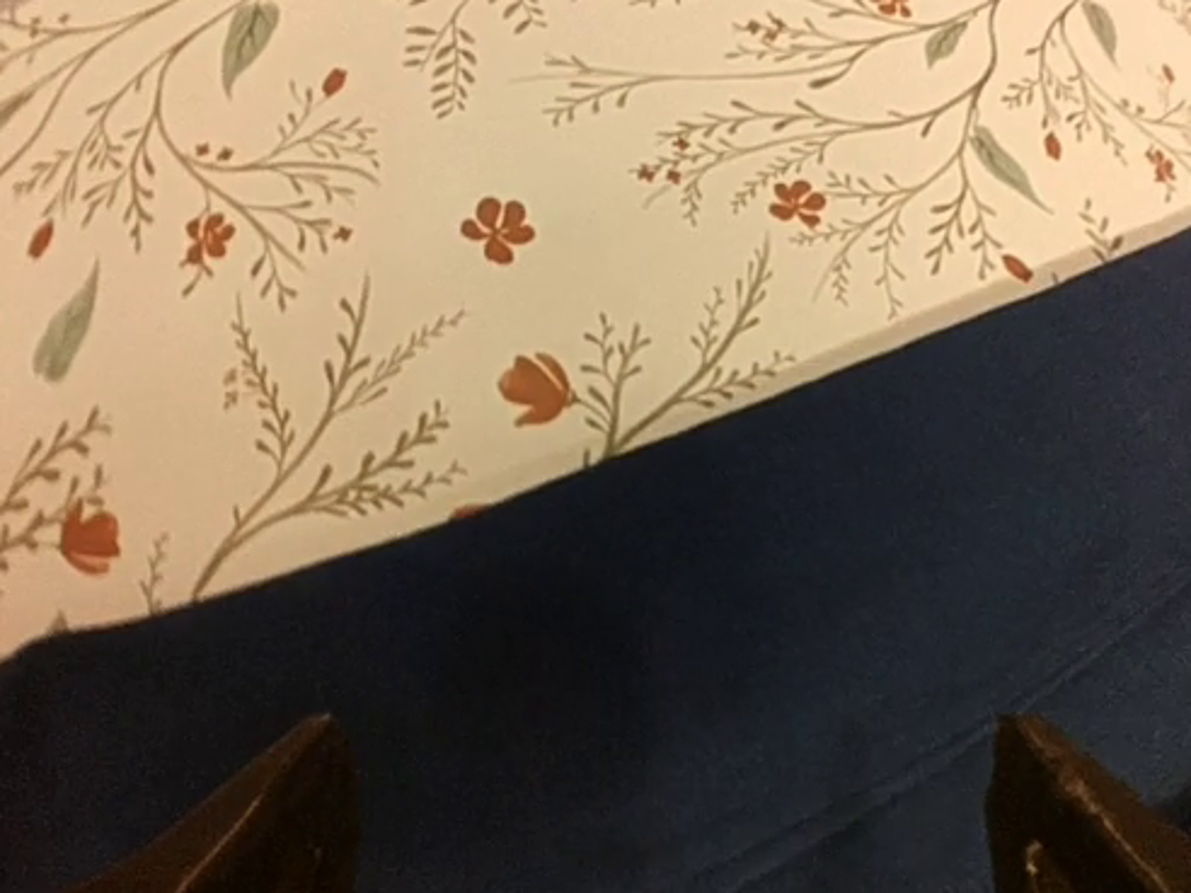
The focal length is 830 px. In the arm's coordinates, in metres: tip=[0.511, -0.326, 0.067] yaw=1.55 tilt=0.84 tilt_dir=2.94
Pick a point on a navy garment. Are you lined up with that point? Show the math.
Navy garment: pixel (681, 695)
Spot straight below the gripper: (617, 731)
Offset right in the image ≈ 0.013 m
Offset up in the image ≈ 0.007 m
Image right, in the arm's axes = (cos(yaw), sin(yaw)) = (cos(1.55), sin(1.55)) = (0.021, 1.000)
Image up, in the arm's axes = (-sin(yaw), cos(yaw)) = (-1.000, 0.021)
Move = offset right · image right + offset up · image up = 0.013 · (0.021, 1.000) + 0.007 · (-1.000, 0.021) = (-0.007, 0.013) m
Target = tip + move = (0.511, -0.326) + (-0.007, 0.013) = (0.504, -0.313) m
Distance to move = √((-0.007)² + 0.013²) = 0.015 m
Lined up (within 0.02 m)? 0.015 < 0.02, so yes
